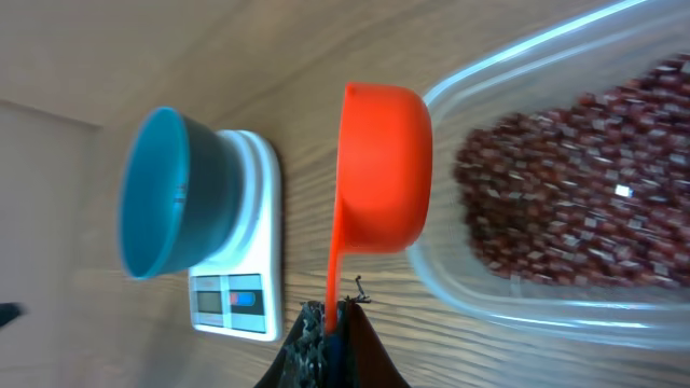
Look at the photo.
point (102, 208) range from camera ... 80 cm.
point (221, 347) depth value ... 39 cm.
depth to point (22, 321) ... 83 cm.
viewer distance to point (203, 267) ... 40 cm.
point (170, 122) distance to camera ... 36 cm.
